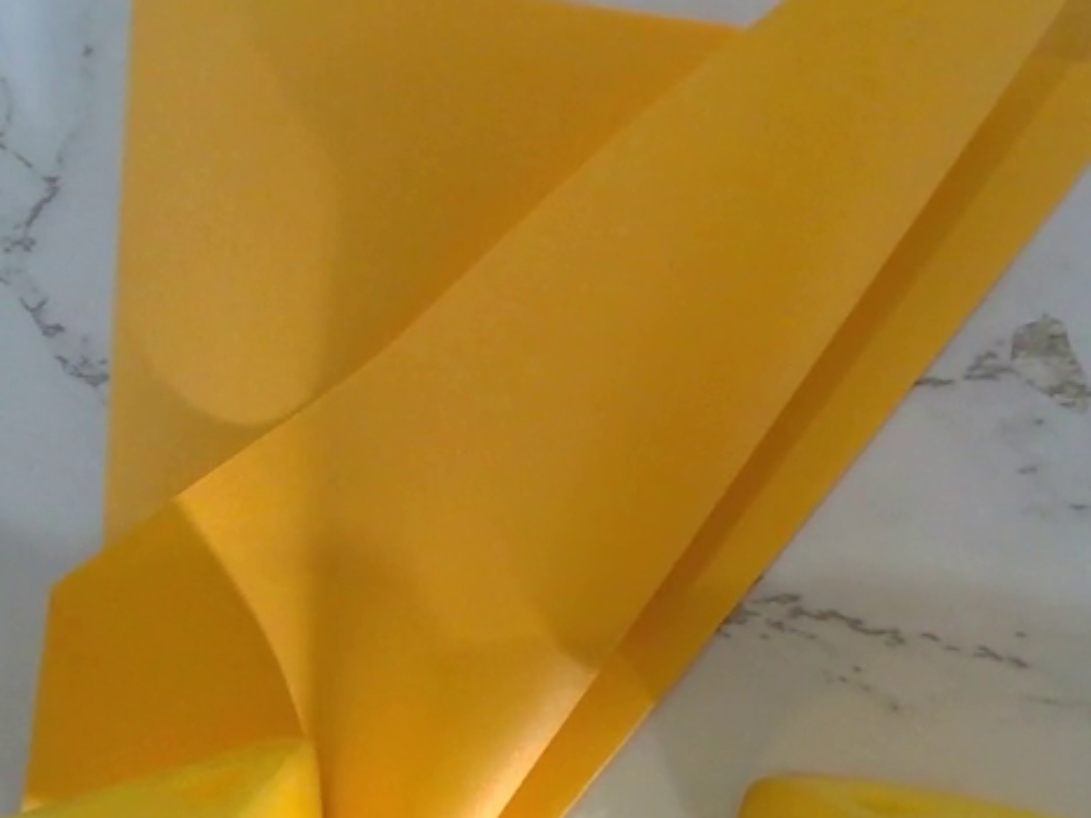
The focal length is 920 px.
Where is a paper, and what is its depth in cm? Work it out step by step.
Position in the image: (528, 301)
Opposite edges: (136, 14), (788, 535)
Size in pixels = √((788 - 136)² + (535 - 14)²) = 835 px
Real size ≈ 8.0 cm
Distance = focal length · real size / size in pixels = 920 · 8.0 / 835 = 8.8 cm
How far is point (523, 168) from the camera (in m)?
0.082
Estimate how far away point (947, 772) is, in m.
0.083
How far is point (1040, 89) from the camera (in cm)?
7.1
